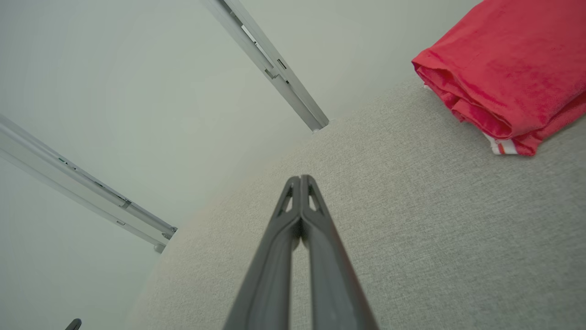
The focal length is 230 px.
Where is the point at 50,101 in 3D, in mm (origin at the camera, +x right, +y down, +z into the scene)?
(-955, -246, 852)

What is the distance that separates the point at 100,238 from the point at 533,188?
1.59 metres

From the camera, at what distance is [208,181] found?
1032 millimetres

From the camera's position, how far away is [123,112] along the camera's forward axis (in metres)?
0.86

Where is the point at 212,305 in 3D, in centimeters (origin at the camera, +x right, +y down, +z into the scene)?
(-11.5, 20.5, 32.3)

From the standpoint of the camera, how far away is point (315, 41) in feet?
2.12

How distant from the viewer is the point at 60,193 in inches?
40.66

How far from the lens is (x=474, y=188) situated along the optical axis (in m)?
0.19

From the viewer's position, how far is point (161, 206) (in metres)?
1.17

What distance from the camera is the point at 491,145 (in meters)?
0.20

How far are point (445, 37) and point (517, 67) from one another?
0.10 meters

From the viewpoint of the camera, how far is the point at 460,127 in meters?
0.24

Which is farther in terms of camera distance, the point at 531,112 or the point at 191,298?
the point at 191,298

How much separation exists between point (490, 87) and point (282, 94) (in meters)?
0.62

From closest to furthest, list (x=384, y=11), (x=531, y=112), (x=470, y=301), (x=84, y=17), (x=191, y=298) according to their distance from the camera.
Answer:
1. (x=470, y=301)
2. (x=531, y=112)
3. (x=191, y=298)
4. (x=384, y=11)
5. (x=84, y=17)

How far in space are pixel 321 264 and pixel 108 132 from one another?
3.791 feet

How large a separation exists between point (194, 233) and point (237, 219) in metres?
0.18

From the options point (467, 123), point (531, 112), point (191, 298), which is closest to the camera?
point (531, 112)

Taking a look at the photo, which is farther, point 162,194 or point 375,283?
point 162,194

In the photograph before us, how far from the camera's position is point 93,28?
68.1cm

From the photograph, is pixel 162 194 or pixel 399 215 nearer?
pixel 399 215

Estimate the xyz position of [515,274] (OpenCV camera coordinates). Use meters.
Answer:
(0.148, 0.073, 0.142)

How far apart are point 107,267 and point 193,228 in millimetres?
1122
